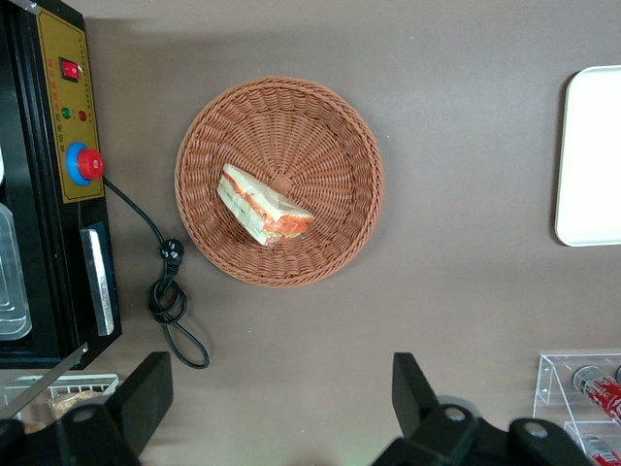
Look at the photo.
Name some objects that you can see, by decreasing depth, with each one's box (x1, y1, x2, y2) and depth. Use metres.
- clear plastic bin: [533, 352, 621, 452], 0.656 m
- wrapped sandwich: [50, 390, 102, 419], 0.624 m
- white tray: [556, 66, 621, 247], 0.578 m
- wicker basket: [176, 77, 383, 287], 0.548 m
- clear plastic bin: [0, 203, 32, 341], 0.495 m
- black toaster oven: [0, 0, 121, 368], 0.472 m
- wrapped sandwich: [217, 164, 314, 246], 0.468 m

